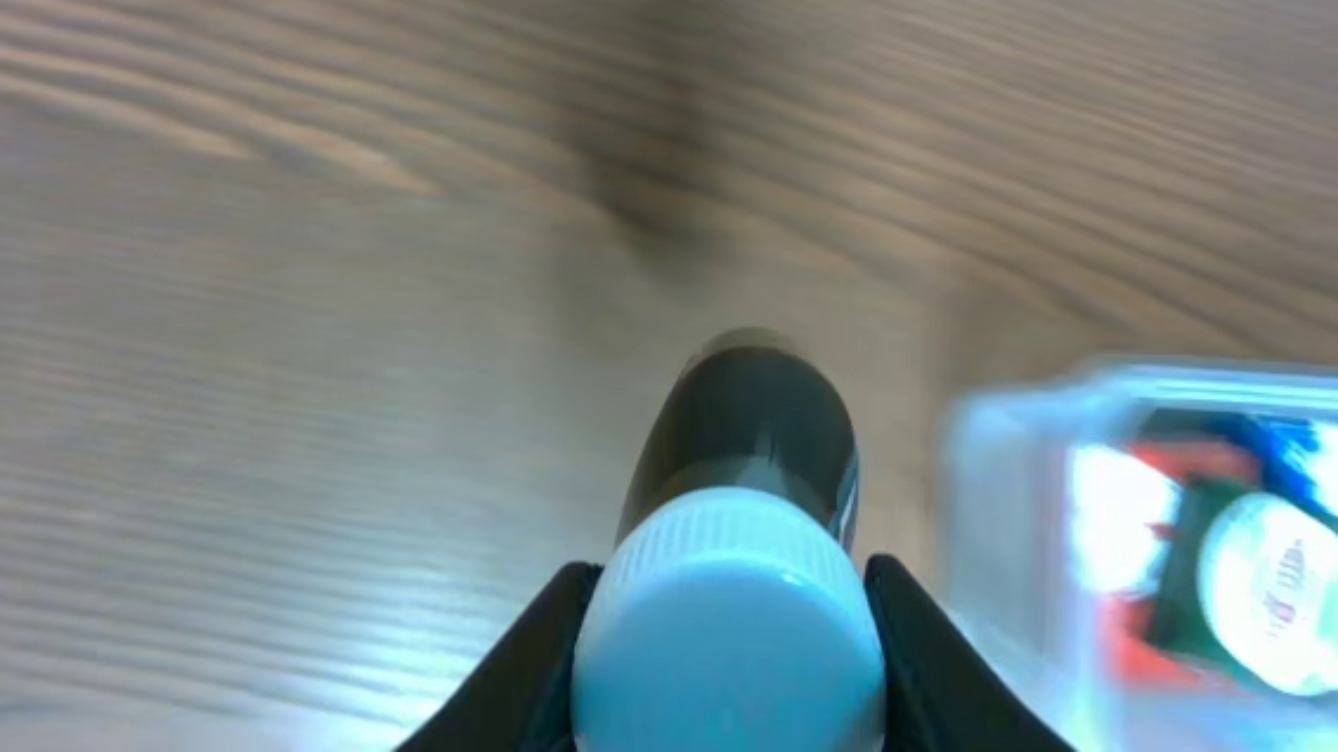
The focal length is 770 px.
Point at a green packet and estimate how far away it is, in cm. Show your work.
Location: (1272, 606)
Endpoints: (1267, 686), (1312, 517)
Span in the image = sqrt((1312 - 1267)**2 + (686 - 517)**2) = 175 px
True span ~ 6.0 cm
Depth = focal length * true span / span in the image = 770 * 6.0 / 175 = 26.4 cm
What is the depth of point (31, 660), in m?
0.237
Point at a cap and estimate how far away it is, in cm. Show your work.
Location: (731, 665)
Endpoints: (585, 619), (873, 619)
Span in the image = 873 - 585 = 288 px
True span ~ 2.8 cm
Depth = focal length * true span / span in the image = 770 * 2.8 / 288 = 7.5 cm
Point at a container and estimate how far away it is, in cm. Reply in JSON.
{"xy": [1204, 554], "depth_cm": 26.0}
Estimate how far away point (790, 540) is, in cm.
7.9
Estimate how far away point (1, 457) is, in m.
0.239
